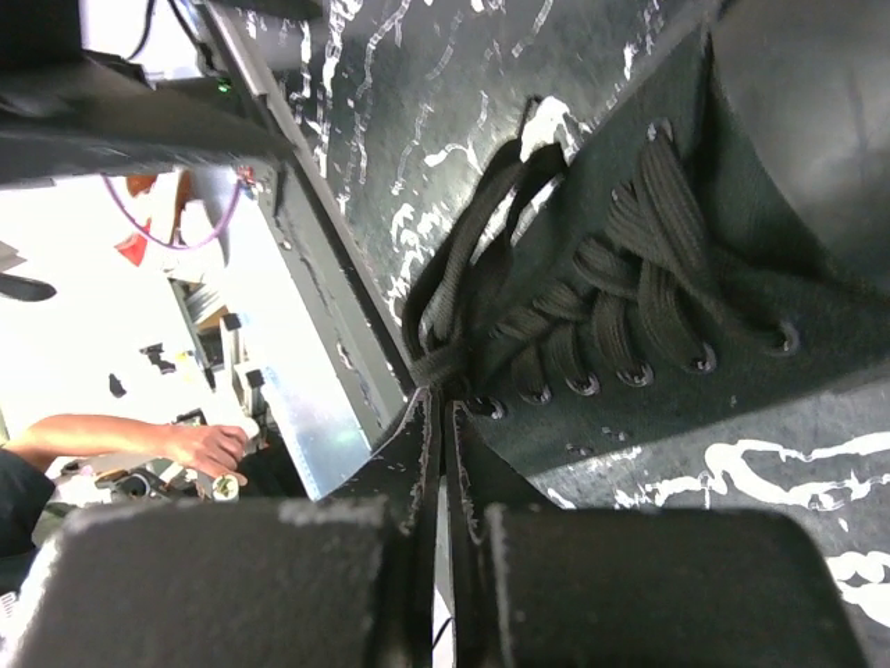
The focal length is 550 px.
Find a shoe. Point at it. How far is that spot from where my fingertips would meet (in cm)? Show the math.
Where the fingertips would meet: at (444, 411), depth: about 14.9 cm
Shoe: at (669, 299), depth: about 11.0 cm
Forward = object depth - fingertip depth = 11.0 - 14.9 = -3.9 cm
Right of the fingertips: about 4.6 cm
Down from the fingertips: about -2.8 cm
Total distance = sqrt(forward^2 + right^2 + down^2) = sqrt((-3.9)^2 + 4.6^2 + (-2.8)^2) = 6.6 cm
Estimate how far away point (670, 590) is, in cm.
3.1
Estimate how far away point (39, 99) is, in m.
0.146
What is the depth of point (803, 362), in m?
0.104
